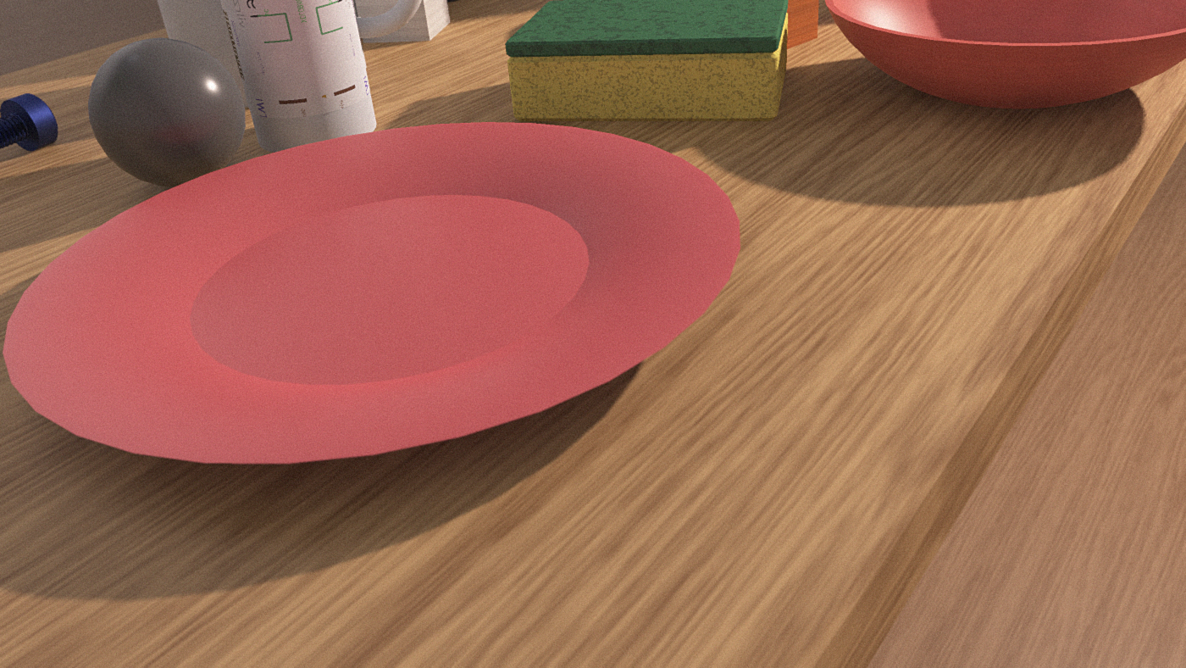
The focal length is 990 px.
* **the plate @ [372, 292] distance to camera:** 11.2 in.
* **the bowl @ [1016, 64] to the ball @ [166, 111] straight line:** 11.5 in.
* **pixel [119, 290] depth:** 11.2 in.
* **lens-to-bowl @ [1016, 64] distance:** 13.3 in.
* **deeper of the ball @ [166, 111] and pixel [648, 225]:** The ball @ [166, 111].
